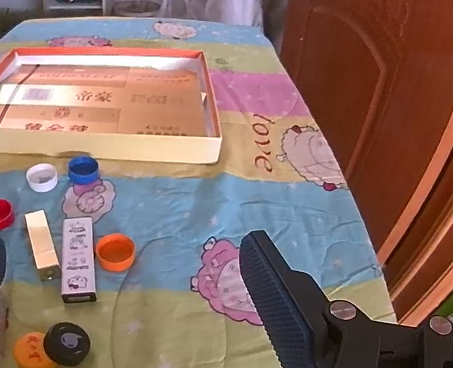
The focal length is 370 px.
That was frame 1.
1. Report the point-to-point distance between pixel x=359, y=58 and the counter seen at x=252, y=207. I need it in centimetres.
60.0 cm
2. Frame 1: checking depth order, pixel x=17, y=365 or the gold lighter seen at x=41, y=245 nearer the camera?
Pixel x=17, y=365
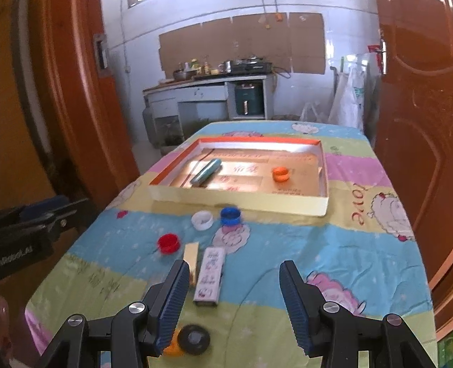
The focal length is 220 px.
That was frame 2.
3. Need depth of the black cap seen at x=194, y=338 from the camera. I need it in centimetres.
15.7 cm
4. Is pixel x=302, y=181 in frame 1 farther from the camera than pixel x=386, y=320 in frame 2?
Yes
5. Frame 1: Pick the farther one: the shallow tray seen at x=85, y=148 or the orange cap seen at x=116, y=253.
The shallow tray
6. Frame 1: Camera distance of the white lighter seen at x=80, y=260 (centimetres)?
25.9 cm
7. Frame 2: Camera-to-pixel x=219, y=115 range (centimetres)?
215.2 cm
